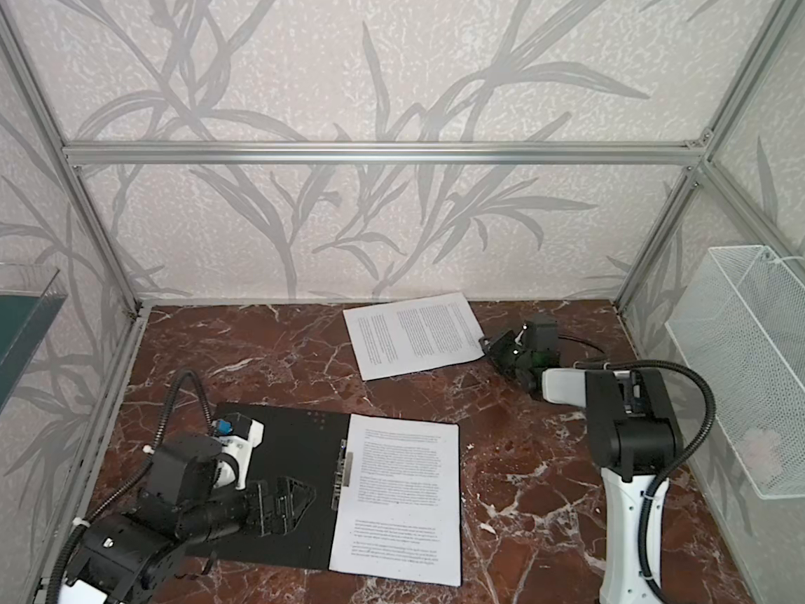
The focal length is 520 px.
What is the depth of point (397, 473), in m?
0.96
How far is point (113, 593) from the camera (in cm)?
46.2
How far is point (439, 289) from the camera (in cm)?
125.6
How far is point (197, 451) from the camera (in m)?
0.54
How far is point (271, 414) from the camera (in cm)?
104.9
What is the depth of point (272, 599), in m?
0.82
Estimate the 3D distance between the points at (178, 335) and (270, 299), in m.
0.23
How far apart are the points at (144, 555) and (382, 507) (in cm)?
50.2
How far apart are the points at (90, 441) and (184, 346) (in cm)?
27.2
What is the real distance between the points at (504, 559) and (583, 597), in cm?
13.1
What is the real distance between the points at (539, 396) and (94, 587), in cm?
70.0
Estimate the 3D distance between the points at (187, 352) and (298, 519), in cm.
62.2
